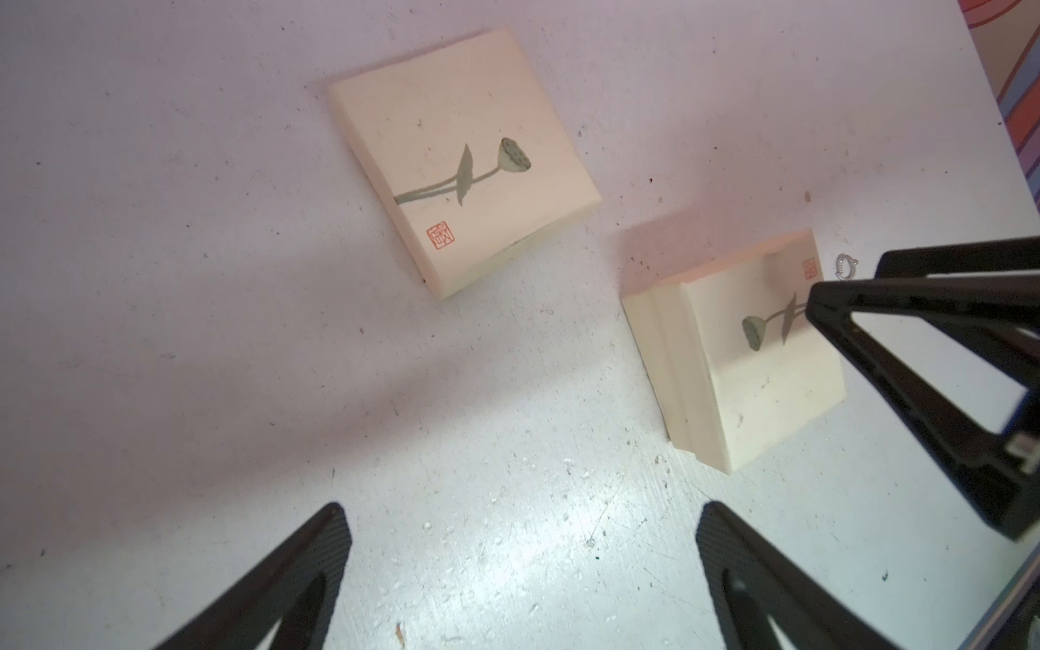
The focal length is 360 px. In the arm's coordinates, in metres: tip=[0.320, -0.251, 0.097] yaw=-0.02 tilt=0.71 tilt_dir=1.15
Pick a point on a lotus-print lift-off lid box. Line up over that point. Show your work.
Lotus-print lift-off lid box: pixel (449, 123)
Where the gripper would land: (465, 464)
Offset right in the image ≈ -0.018 m
Offset up in the image ≈ 0.137 m
Image right, in the arm's axes = (cos(yaw), sin(yaw)) = (cos(-0.02), sin(-0.02)) = (1.000, -0.020)
Image up, in the arm's axes = (-sin(yaw), cos(yaw)) = (0.020, 1.000)
Move = offset right × image right + offset up × image up = -0.018 × (1.000, -0.020) + 0.137 × (0.020, 1.000) = (-0.015, 0.137) m
Goal = tip + move = (0.320, -0.251) + (-0.015, 0.137) = (0.305, -0.114) m
Distance to move = √((-0.015)² + 0.137²) = 0.138 m
Lined up already (within 0.02 m)? 0.138 ≥ 0.02, so no
